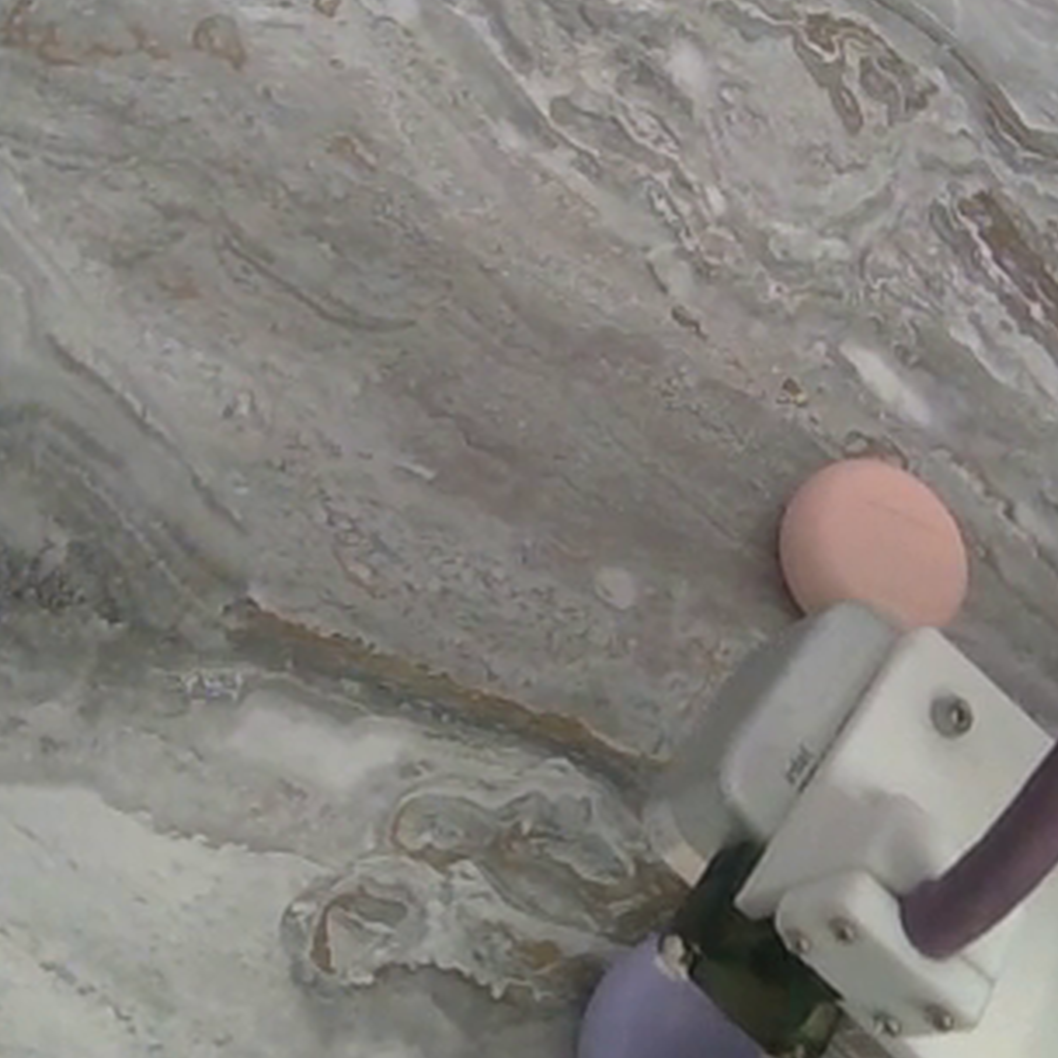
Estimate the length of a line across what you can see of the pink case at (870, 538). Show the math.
Physical size ≈ 4.8 cm
Endpoints: (782, 529), (966, 548)
Apparent size = √((966 - 782)² + (548 - 529)²) = 185 px
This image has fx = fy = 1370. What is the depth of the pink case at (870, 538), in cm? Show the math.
Depth = focal length × physical size / apparent size = 1370 × 4.8 / 185 = 35.5 cm
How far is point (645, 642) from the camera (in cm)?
31.4
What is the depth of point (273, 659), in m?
0.277
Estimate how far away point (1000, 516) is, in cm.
37.7
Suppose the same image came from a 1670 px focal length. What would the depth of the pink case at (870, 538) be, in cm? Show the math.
Depth = focal length × physical size / apparent size = 1670 × 4.8 / 185 = 43.3 cm
